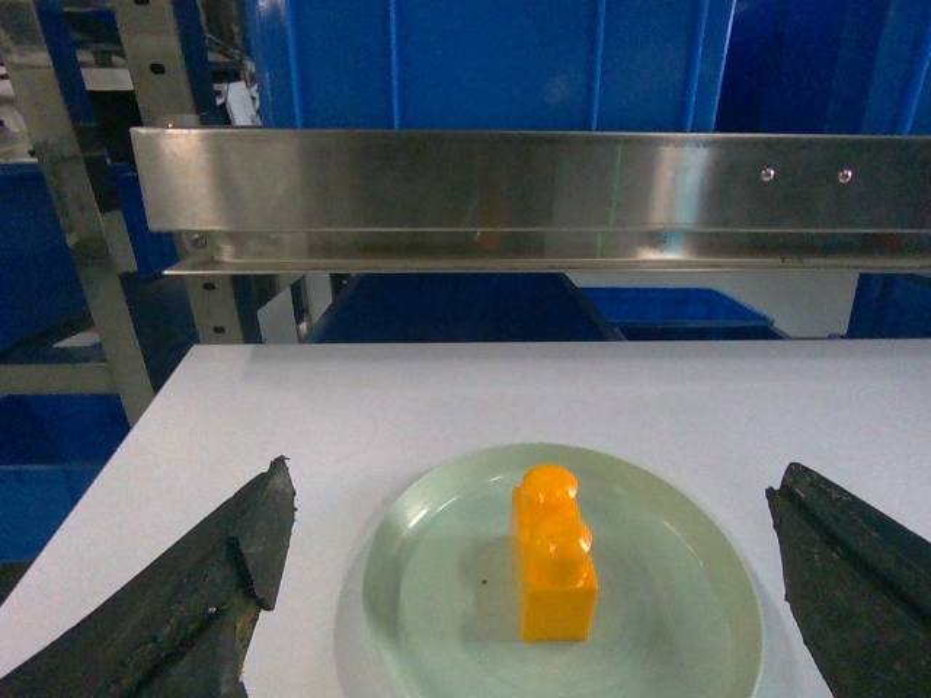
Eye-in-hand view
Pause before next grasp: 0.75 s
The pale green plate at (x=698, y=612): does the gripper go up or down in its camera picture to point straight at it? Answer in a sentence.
Shift down, then it points at the pale green plate at (x=698, y=612).
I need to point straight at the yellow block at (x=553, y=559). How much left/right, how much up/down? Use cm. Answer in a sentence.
Jog 2.2 centimetres right and 12.5 centimetres down.
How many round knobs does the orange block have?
Two knobs.
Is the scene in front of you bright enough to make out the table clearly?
Yes, the light is good enough to see the table clearly.
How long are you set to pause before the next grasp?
I am set to pause for 0.75 s before the next grasp.
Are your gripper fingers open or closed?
My gripper fingers are open, with a wide gap between them.
